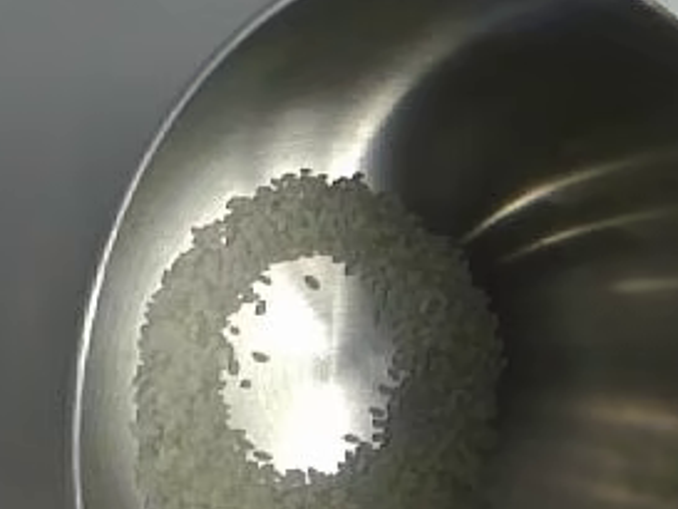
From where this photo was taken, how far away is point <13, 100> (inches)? ~13.7 inches
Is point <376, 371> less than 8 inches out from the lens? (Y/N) N
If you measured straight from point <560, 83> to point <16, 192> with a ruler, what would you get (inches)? ~6.0 inches
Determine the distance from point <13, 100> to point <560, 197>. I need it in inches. ~6.3 inches
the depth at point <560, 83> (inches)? ~14.1 inches
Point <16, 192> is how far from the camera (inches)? ~13.7 inches
